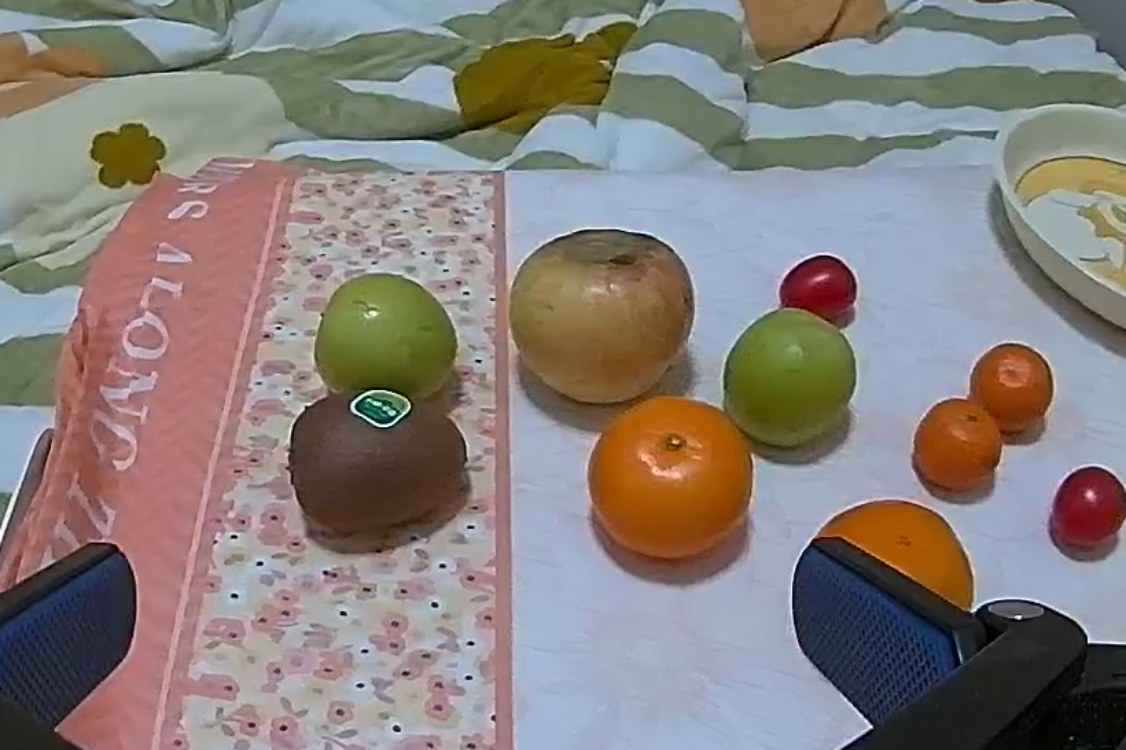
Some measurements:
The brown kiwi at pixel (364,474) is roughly 6 cm across.
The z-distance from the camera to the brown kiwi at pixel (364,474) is 35 cm.
